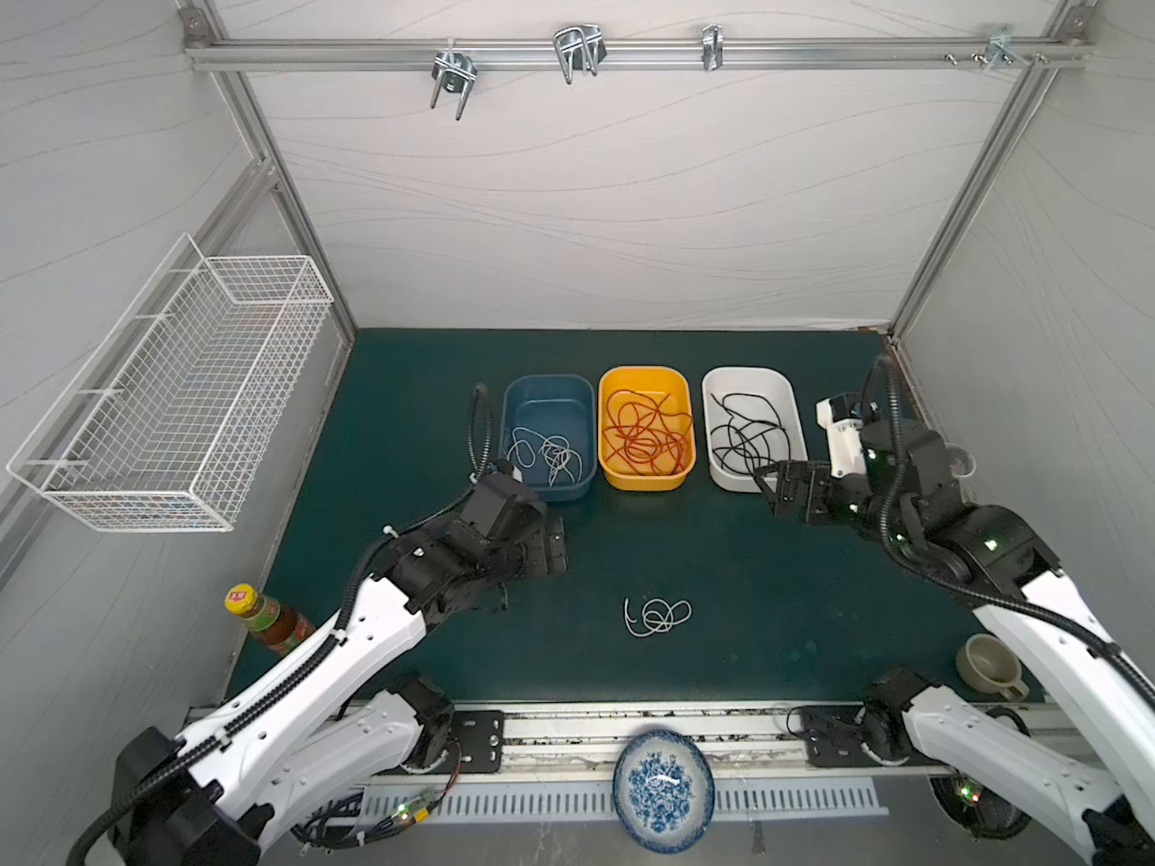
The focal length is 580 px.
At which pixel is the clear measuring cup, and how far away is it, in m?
(956, 454), 0.823 m
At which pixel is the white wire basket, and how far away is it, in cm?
(166, 427), 68.6 cm
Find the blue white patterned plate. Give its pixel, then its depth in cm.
(663, 792), 70.9 cm
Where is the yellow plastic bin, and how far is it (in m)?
(648, 416), 1.083 m
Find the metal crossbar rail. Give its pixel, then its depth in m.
(199, 55), 0.786 m
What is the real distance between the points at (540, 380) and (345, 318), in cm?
46.4
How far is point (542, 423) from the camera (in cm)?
107.4
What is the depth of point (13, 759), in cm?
54.2
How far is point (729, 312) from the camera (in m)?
1.253
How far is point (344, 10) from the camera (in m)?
0.793
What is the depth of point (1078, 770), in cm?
50.5
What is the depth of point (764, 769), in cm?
73.8
